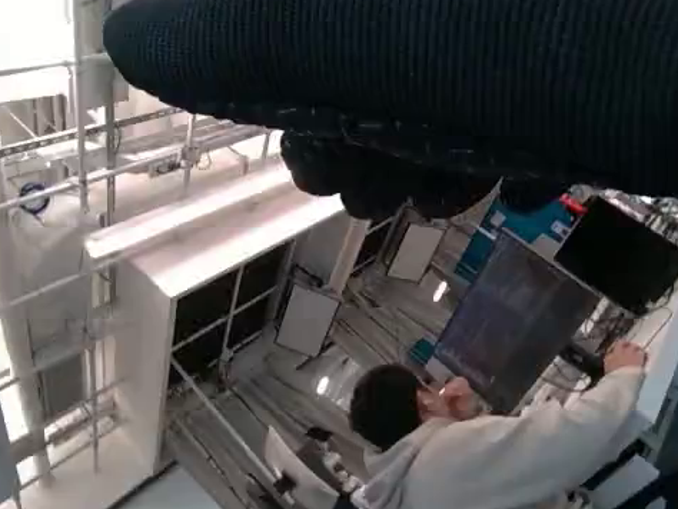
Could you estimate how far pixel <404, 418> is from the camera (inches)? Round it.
Roughly 47 inches from the viewpoint.
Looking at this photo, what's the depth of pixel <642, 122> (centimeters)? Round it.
Roughly 6 centimeters from the viewpoint.
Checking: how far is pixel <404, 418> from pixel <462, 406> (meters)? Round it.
It comes to 0.13 meters.
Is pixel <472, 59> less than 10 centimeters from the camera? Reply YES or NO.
YES.
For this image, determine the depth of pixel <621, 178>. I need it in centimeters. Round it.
About 6 centimeters from the camera.
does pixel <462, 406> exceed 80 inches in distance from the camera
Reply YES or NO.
NO.
